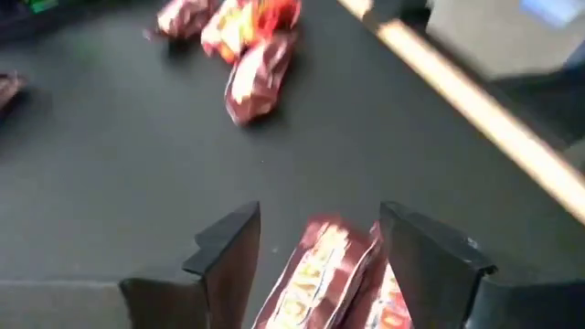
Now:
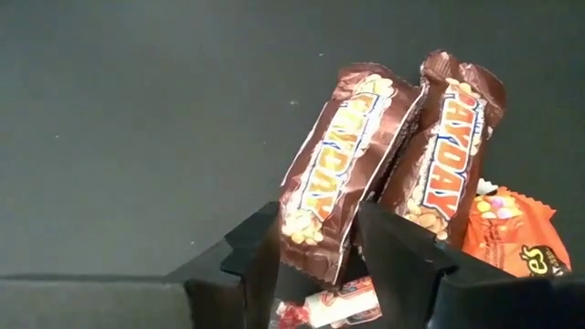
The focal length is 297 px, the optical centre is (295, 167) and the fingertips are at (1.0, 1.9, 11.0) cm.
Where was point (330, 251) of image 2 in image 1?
out of view
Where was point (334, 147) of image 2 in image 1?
[294, 296]
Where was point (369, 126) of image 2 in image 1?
[326, 276]
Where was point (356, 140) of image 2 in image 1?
[314, 289]
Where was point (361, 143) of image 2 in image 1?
[318, 293]
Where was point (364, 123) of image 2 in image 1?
[321, 274]
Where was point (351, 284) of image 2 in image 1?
out of view
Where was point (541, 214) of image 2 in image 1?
out of view
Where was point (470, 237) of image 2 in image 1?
out of view
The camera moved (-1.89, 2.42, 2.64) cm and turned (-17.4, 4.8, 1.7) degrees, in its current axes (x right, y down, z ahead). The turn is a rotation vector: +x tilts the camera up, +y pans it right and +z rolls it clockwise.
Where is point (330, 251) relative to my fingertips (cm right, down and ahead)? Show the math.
Match in image 1: out of view, so can't triangulate
Depth ≈ 10.5 cm
Right of the camera = (x − centre x) × depth ÷ focal length = (330 − 295) × 10.5 ÷ 297 = 1.2 cm
Down from the camera = (y − centre y) × depth ÷ focal length = (251 − 167) × 10.5 ÷ 297 = 3.0 cm
From the fingertips = (right, down, depth) − fingertips = (1.2, 3.0, 10.5) − (1.0, 1.9, 11.0) = (0.2, 1.1, -0.5) cm
Would the fingertips close on that exact spot? yes
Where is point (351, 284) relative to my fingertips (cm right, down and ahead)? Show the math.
Match in image 1: out of view, so can't triangulate
Depth ≈ 11.2 cm
Right of the camera = (x − centre x) × depth ÷ focal length = (351 − 295) × 11.2 ÷ 297 = 2.1 cm
Down from the camera = (y − centre y) × depth ÷ focal length = (284 − 167) × 11.2 ÷ 297 = 4.4 cm
From the fingertips = (right, down, depth) − fingertips = (2.1, 4.4, 11.2) − (1.0, 1.9, 11.0) = (1.1, 2.5, 0.2) cm
Would the fingertips close on that exact spot? no
